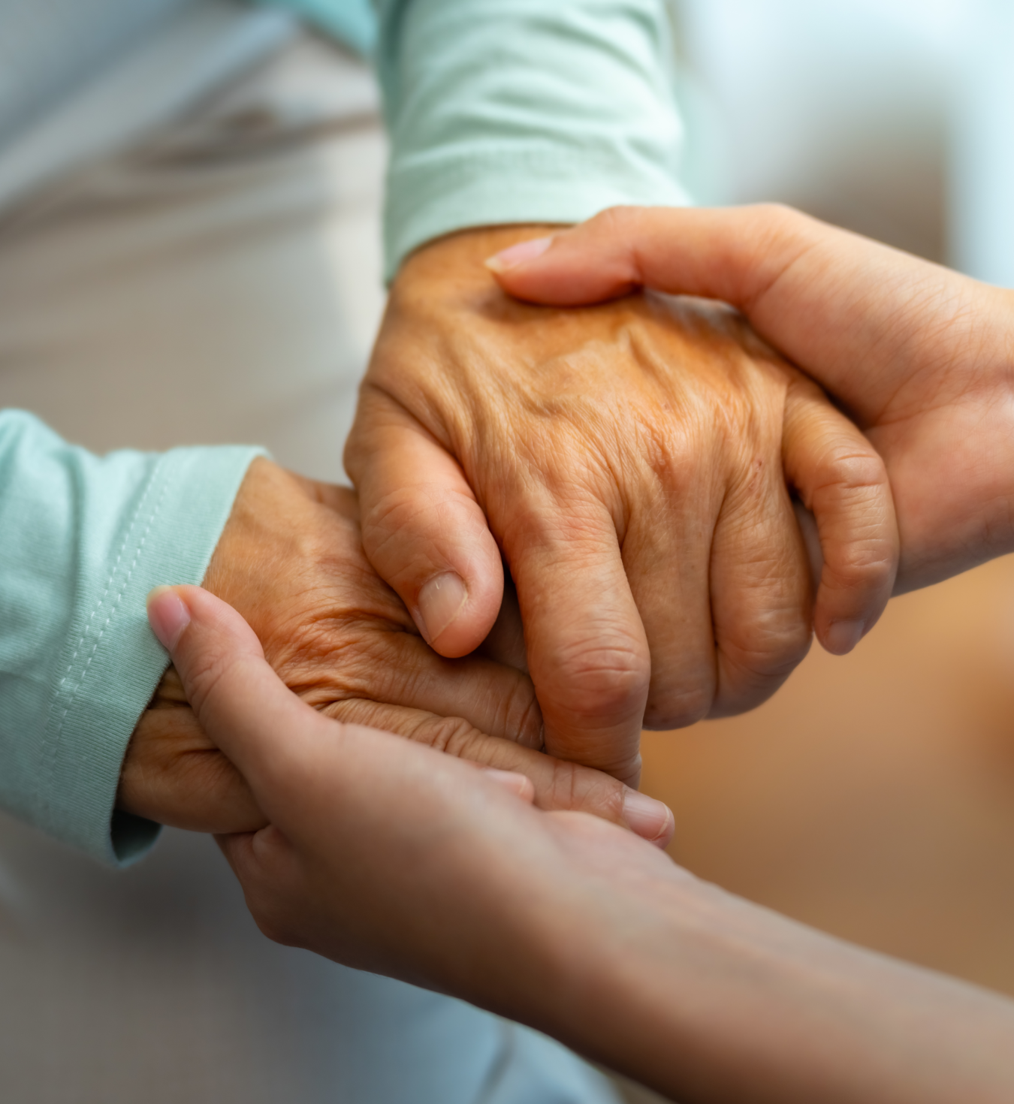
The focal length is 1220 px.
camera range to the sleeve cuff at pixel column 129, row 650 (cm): 24.8
